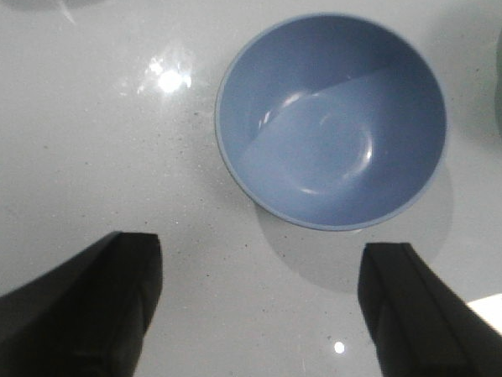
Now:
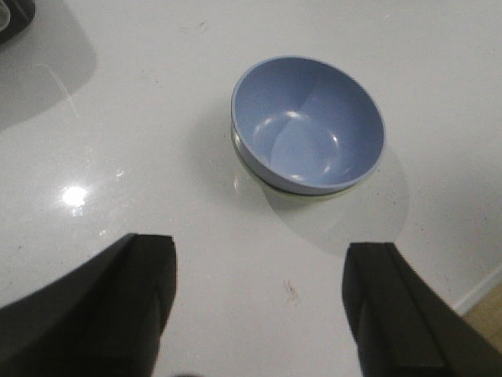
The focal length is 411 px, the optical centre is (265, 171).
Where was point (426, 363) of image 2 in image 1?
on the gripper
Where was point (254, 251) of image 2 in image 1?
[476, 195]
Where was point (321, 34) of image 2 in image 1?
out of view
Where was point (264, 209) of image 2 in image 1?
[499, 146]
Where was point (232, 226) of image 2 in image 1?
[452, 156]
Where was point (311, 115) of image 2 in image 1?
out of view
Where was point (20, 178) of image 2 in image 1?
[205, 32]
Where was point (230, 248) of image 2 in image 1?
[445, 182]
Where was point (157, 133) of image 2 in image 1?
[374, 13]
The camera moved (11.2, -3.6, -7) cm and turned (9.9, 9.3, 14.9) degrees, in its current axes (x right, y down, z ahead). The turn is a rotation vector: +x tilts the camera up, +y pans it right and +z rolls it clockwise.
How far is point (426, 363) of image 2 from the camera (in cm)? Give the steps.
In image 1: it moves with the camera, so can't triangulate
Estimated depth: about 7.3 cm
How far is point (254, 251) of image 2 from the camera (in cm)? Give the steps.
In image 1: (476, 195)
Lens distortion: small
Corrected for the turn = (476, 195) rotated by (-9.9, -9.3, -14.9) degrees = (408, 218)
Parallax in x = 408 - 254 = 154 px
Pixels from centre = 408 - 265 = 143 px
Depth = (focal length * move right - pixels from centre * move ahead) / parallax = (411 * 11.2 - 143 * (-7)) / 154 = (4603.2 - (-1001)) / 154 = 5604.2 / 154 = 36.4 cm
